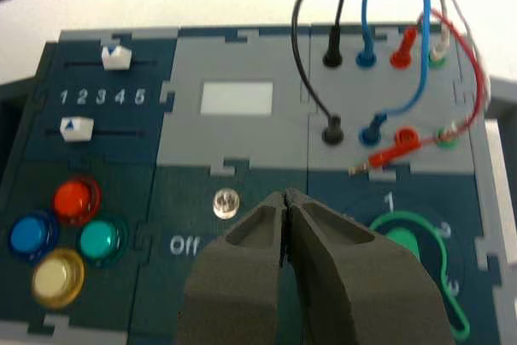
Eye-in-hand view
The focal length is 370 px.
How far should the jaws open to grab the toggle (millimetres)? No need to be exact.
17mm

